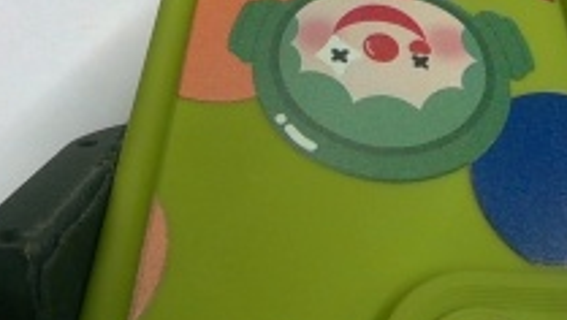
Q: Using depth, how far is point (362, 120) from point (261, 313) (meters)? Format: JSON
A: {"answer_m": 0.027}
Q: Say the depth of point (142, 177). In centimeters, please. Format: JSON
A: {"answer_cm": 7.3}
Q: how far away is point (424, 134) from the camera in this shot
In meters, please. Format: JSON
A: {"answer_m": 0.075}
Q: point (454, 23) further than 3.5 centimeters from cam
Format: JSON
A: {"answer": true}
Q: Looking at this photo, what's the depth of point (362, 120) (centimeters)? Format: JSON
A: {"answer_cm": 7.6}
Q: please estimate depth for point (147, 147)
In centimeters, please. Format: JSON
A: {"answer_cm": 7.4}
